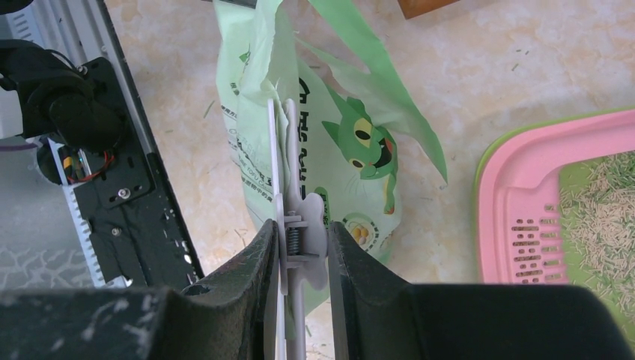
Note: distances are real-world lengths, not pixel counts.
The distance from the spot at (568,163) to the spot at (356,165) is 7.2 inches.
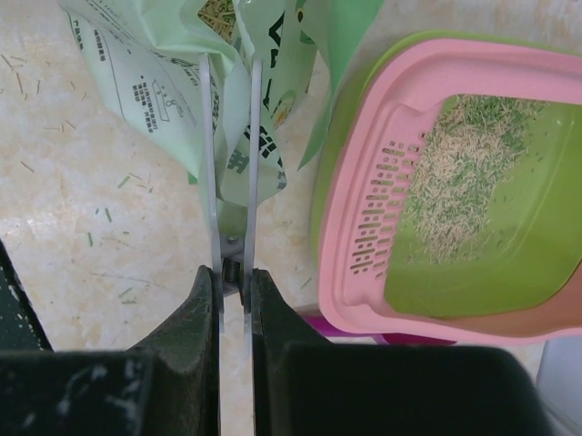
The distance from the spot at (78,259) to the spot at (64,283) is 1.2 inches.
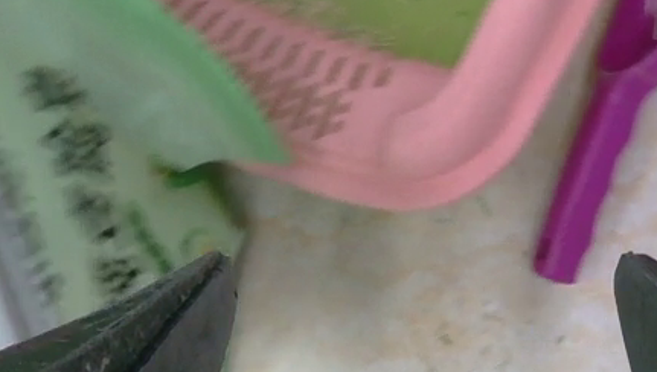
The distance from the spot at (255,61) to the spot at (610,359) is 9.4 inches.
